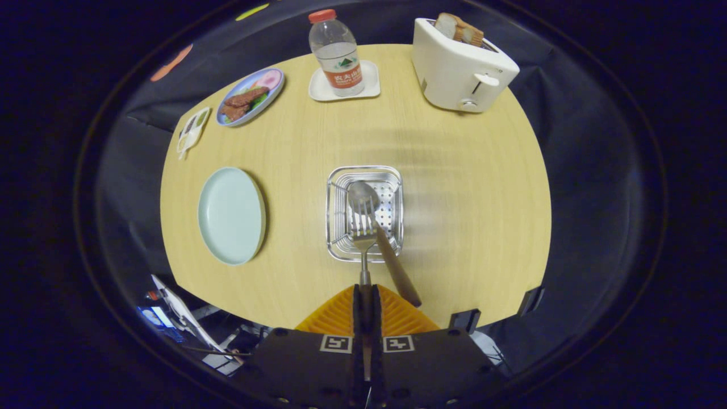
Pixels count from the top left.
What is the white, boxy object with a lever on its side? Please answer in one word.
Toaster
In the actual world, the pale blue plate at (231, 216) is how far from the wooden table at (466, 226)?
44.8 cm
For the log: distance between the point at (373, 170) and the point at (245, 217)?
26.2 cm
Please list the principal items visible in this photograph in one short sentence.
The photograph shows a table bearing plates, food, a bottle, a toaster with bread, a metal basket, a fork and a spoon.
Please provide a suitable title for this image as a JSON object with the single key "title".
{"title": "Robotic Gripper at a Table Set with Food and Tableware"}
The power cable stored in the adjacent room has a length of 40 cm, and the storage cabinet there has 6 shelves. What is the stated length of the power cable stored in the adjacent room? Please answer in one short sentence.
The power cable has a stated length of 40 cm.
